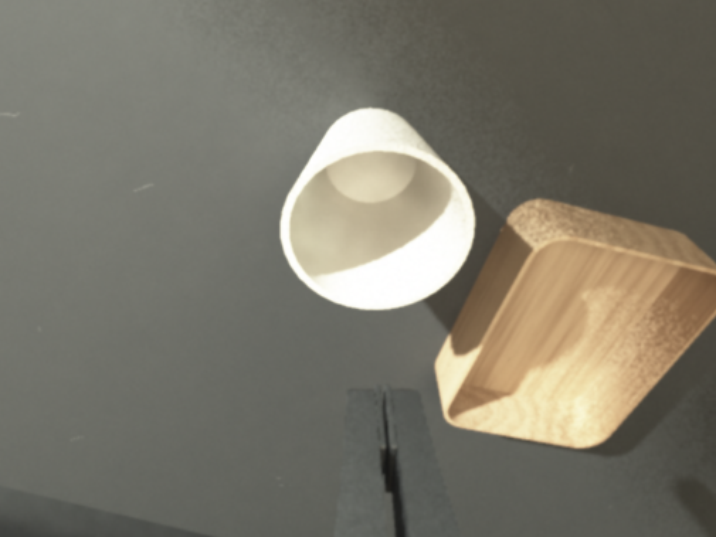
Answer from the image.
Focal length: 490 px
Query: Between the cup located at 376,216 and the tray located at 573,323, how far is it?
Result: 0.17 m
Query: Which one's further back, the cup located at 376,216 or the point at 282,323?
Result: The point at 282,323
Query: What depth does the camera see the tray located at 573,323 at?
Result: 0.35 m
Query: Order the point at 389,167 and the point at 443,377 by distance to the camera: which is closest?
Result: The point at 389,167
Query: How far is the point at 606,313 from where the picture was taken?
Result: 0.35 m
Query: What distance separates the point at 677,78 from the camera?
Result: 0.26 m
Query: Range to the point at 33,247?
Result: 0.31 m
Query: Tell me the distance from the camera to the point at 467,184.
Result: 0.29 m
